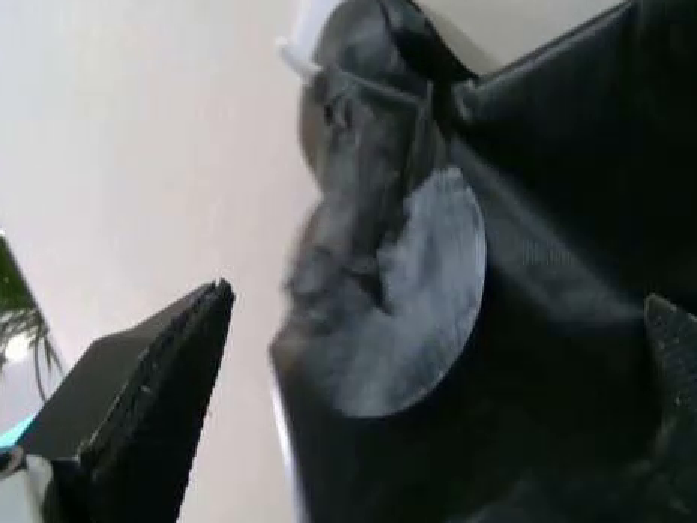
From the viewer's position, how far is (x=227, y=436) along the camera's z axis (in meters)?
0.378

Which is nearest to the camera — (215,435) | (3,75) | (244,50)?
(244,50)

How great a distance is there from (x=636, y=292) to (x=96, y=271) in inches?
18.74

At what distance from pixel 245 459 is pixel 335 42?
0.270 m

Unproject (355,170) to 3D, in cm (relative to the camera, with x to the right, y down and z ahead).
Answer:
(0.3, -2.2, 16.2)

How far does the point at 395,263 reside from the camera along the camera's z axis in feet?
0.529

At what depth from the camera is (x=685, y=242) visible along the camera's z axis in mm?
124

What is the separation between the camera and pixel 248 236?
29.6 cm

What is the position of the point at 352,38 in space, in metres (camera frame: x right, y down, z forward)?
(0.002, -0.057, 0.168)

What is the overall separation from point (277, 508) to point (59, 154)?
0.324 m

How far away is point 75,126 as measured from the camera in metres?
0.430

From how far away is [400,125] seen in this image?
0.511 feet

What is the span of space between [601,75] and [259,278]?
8.44 inches

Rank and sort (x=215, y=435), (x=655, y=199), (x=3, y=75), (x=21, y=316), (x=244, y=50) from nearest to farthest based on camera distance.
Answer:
(x=655, y=199), (x=244, y=50), (x=215, y=435), (x=3, y=75), (x=21, y=316)

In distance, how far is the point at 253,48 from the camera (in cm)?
25.4

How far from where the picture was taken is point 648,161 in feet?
0.416

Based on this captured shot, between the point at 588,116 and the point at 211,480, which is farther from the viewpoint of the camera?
the point at 211,480

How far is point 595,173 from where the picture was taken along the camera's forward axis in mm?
133

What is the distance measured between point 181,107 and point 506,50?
21.5 cm

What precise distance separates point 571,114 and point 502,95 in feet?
0.065

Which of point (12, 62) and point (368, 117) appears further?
point (12, 62)

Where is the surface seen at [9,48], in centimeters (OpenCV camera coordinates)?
(-32.9, -15.5, 49.6)
